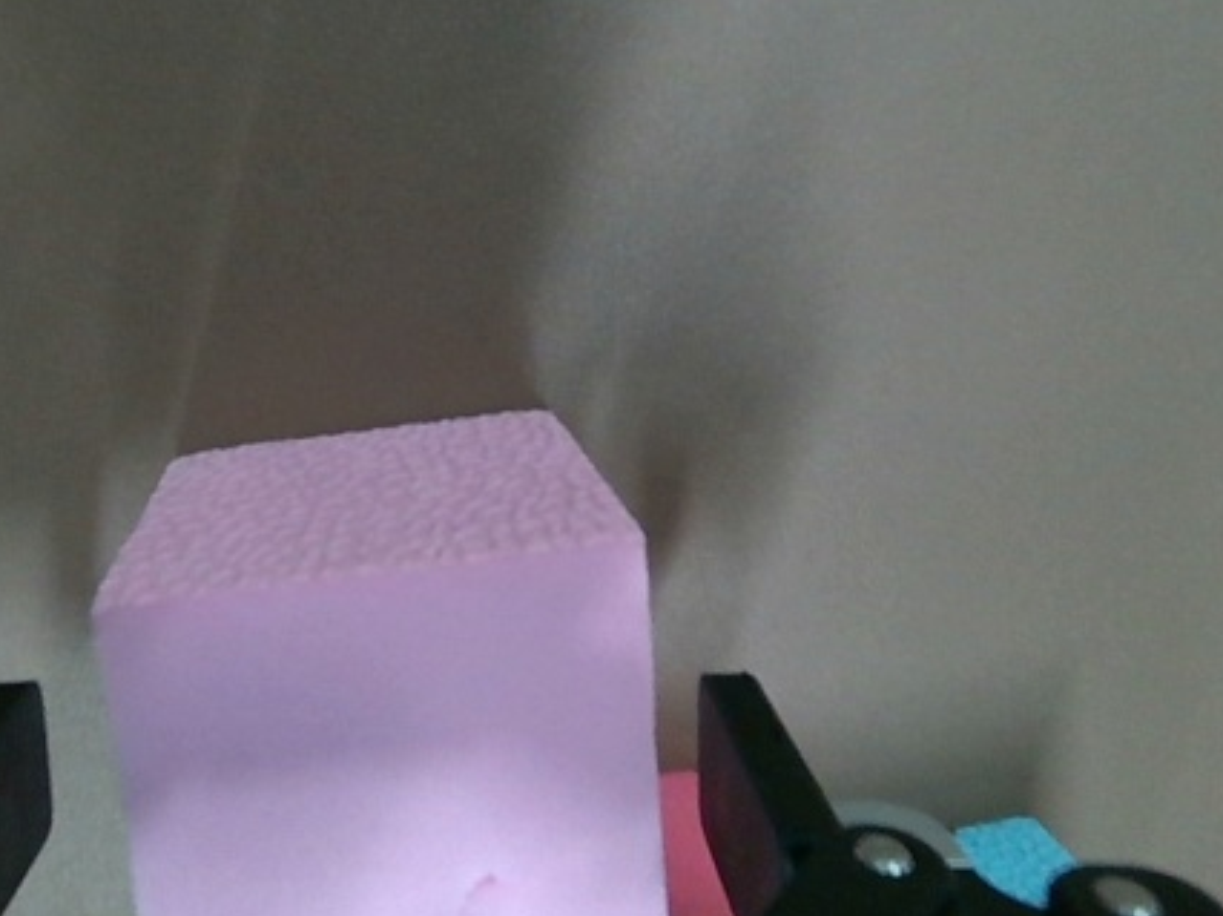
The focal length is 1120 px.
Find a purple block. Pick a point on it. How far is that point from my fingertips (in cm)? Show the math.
Where the fingertips would meet: pixel (376, 699), depth ≈ 16.4 cm
Purple block: pixel (374, 641), depth ≈ 11.9 cm
Forward = object depth - fingertip depth = 11.9 - 16.4 = -4.5 cm
Right of the fingertips ≈ 0.3 cm
Down from the fingertips ≈ -2.3 cm
Distance = √(forward² + right² + down²) = √((-4.5)² + 0.3² + (-2.3)²) = 5.1 cm
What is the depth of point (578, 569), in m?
0.120
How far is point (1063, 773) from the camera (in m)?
0.192
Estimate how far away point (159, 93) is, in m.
0.165
